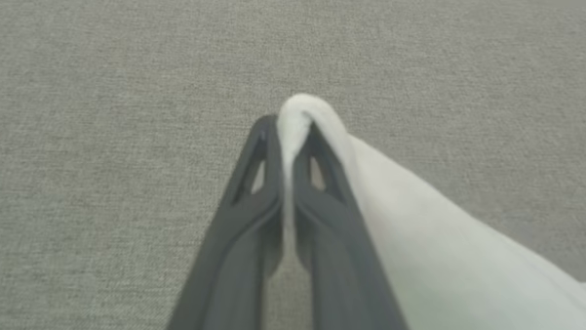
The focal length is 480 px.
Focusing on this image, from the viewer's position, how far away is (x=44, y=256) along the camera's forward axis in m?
0.190

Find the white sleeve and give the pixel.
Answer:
[470, 285]

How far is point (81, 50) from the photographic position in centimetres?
26.5

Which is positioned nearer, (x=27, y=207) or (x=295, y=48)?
(x=27, y=207)

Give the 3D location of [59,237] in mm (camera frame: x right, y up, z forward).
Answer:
(-91, -28, 195)

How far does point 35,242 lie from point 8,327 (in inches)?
1.25

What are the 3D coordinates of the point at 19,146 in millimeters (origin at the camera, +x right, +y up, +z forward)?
(-123, 8, 219)

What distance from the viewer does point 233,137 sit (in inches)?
9.15

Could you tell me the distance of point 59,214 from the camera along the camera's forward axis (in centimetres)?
20.1

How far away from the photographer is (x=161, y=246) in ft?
0.643

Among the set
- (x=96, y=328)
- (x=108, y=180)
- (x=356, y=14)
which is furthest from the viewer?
(x=356, y=14)

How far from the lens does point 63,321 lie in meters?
0.178

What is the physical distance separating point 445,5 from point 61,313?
11.92 inches

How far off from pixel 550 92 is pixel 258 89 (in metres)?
0.173

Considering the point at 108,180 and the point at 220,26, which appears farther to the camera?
the point at 220,26

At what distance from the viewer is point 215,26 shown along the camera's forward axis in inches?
11.44

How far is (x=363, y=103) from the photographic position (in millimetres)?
255

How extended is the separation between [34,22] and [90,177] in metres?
0.129
